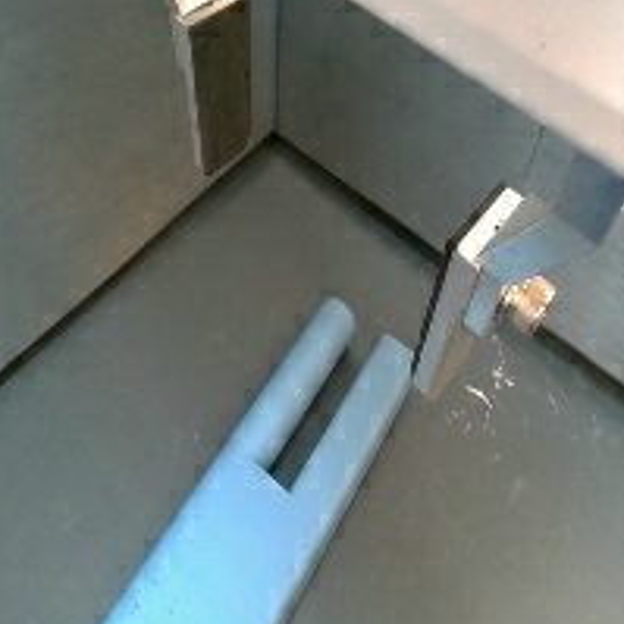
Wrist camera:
How far is point x=406, y=497 from me, looking through this camera? In millimetres, please. Tell me briefly. Relative to the camera, point x=406, y=497 sits at a depth of 212 mm.
Would you say point x=283, y=418 sits under 420 mm away from the camera? yes
does point x=428, y=120 sit closer to the lens than point x=597, y=36 does no
distance from point x=54, y=518 to point x=76, y=17? In millimetres, please. Tell me briefly. The vector from point x=54, y=518 to point x=76, y=17 has a length of 188 mm.
Measured from the camera, is point x=76, y=17 farther than point x=54, y=518? yes
